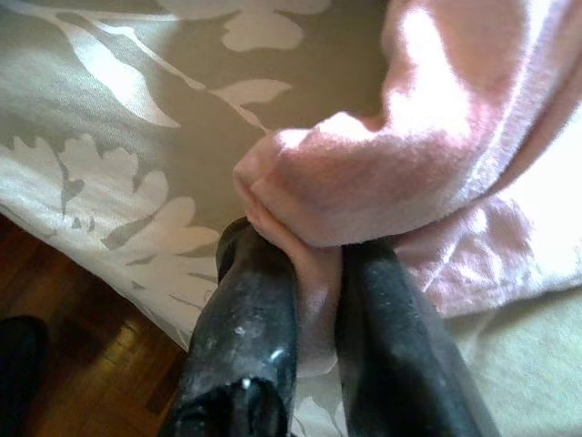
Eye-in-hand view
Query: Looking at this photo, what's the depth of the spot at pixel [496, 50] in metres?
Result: 0.062
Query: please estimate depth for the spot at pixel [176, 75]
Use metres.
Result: 0.109
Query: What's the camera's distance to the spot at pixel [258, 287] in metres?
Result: 0.062
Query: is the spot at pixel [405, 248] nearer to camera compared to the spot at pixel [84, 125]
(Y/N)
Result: Y
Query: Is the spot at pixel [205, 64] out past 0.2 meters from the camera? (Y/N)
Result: N
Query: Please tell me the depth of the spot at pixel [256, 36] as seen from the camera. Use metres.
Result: 0.103
